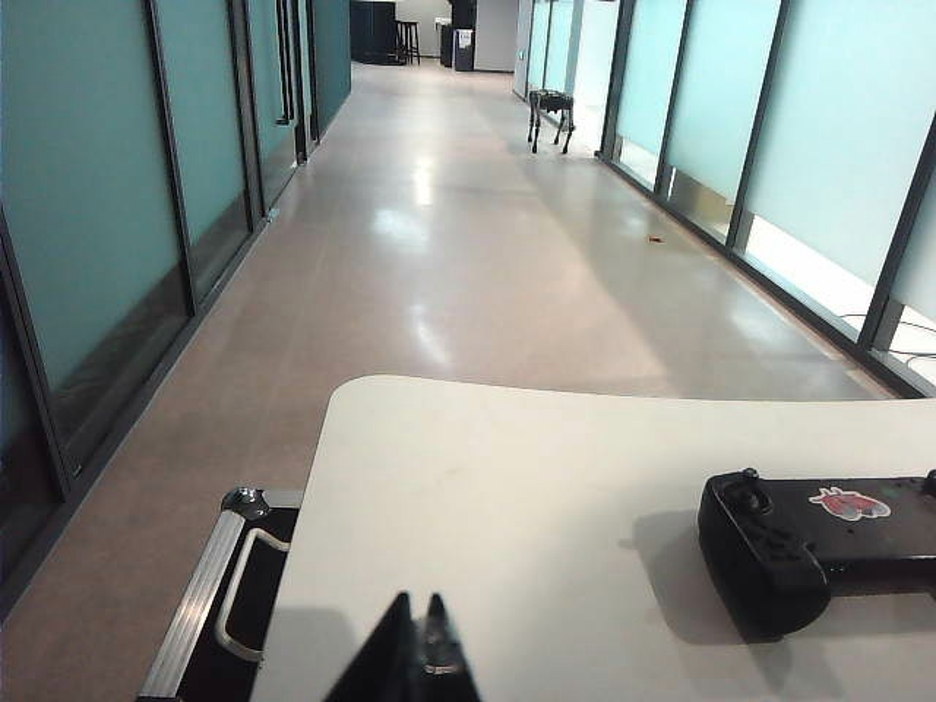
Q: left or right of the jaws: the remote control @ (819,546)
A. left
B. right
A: B.
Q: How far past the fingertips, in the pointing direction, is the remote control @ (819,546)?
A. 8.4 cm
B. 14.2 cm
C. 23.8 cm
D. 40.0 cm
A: C.
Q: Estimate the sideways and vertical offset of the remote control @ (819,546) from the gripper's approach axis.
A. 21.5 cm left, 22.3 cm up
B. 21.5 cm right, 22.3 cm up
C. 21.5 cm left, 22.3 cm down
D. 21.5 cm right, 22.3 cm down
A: D.
